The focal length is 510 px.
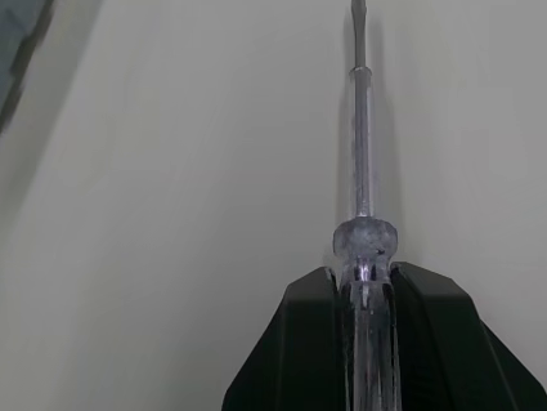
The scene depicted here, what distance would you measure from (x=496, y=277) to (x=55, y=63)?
126 mm

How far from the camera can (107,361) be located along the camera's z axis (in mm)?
110

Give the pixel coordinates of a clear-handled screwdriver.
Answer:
(359, 116)

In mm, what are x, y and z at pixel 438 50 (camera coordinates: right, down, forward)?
(42, -39, 127)

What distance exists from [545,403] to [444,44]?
95mm

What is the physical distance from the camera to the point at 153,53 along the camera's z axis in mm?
140

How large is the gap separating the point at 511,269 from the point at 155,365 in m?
0.079

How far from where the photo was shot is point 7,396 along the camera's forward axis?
11.0cm

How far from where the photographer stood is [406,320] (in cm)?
7.7

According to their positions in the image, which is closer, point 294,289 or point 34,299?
point 294,289

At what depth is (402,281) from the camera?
0.279ft

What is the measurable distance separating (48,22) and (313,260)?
103 millimetres

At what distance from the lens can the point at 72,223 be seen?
12.3 centimetres

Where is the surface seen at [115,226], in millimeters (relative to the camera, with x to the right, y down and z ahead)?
(-37, 5, 122)

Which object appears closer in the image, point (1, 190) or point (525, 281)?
point (525, 281)

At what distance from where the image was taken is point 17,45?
0.468 ft

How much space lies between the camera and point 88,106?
0.448 ft
